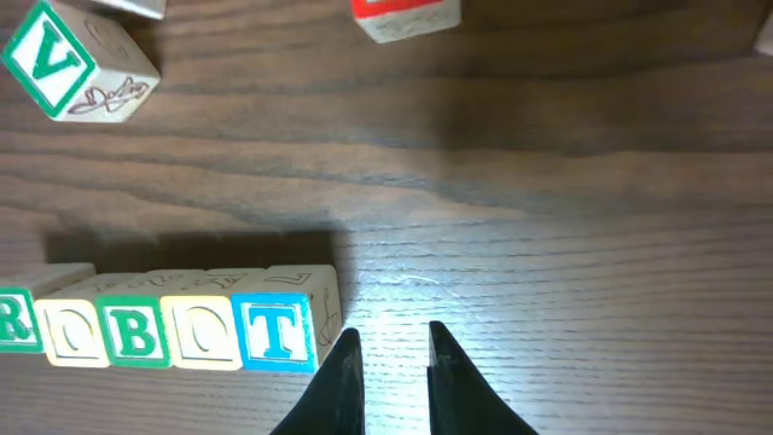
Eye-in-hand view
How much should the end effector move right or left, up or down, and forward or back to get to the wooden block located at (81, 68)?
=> Should be 103mm to the left, 62mm up and 69mm forward.
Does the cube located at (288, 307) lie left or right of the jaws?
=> That's left.
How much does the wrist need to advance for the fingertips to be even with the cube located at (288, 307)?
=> Something like 37mm.
